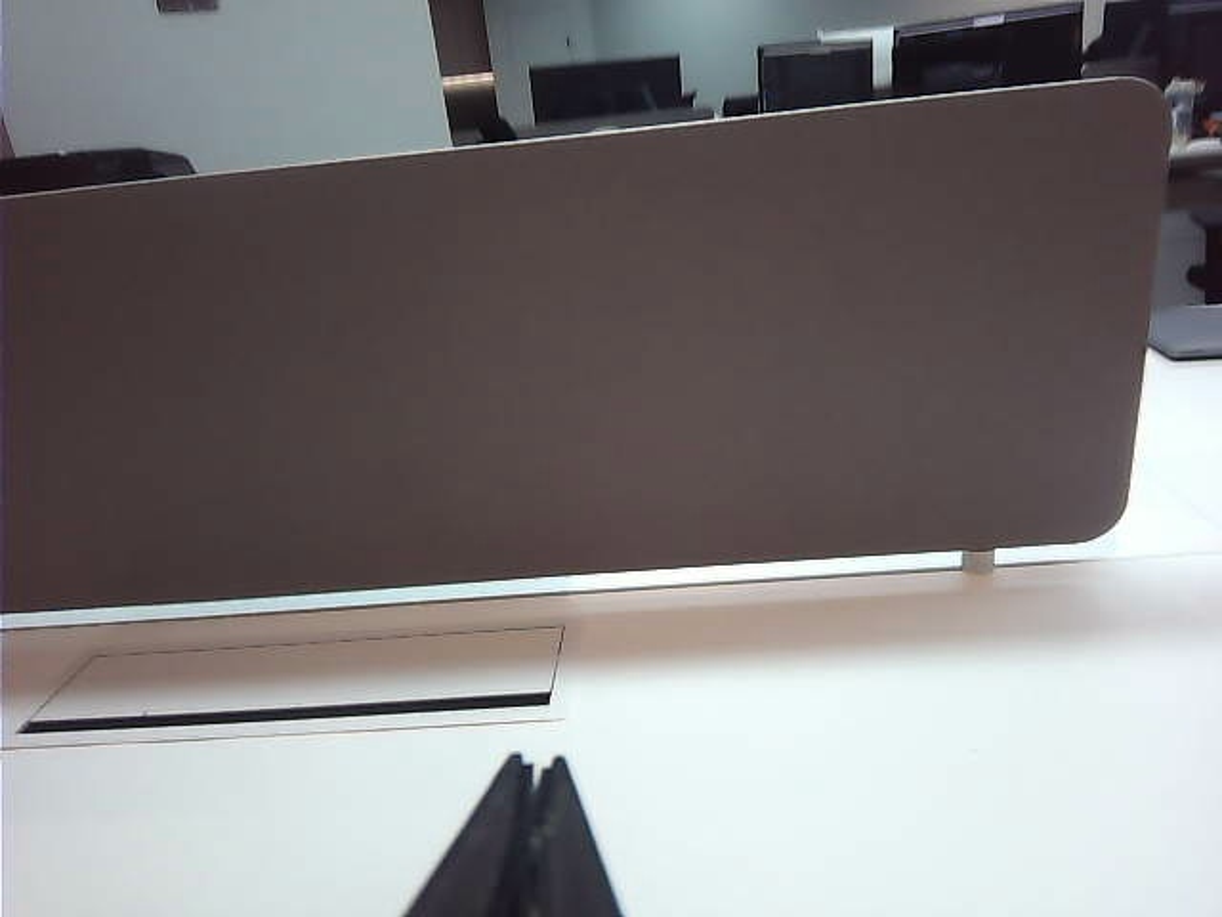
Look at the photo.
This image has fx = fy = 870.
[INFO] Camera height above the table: 0.357 metres
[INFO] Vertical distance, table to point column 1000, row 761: 0.000 metres
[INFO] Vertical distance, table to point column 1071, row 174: 0.300 metres
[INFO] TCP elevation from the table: 0.289 metres
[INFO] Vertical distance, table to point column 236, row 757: 0.000 metres
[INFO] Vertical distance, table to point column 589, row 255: 0.276 metres
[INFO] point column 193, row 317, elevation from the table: 0.256 metres
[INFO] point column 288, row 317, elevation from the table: 0.251 metres
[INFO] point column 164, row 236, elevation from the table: 0.312 metres
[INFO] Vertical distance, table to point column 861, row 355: 0.192 metres
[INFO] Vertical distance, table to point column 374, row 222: 0.309 metres
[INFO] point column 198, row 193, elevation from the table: 0.337 metres
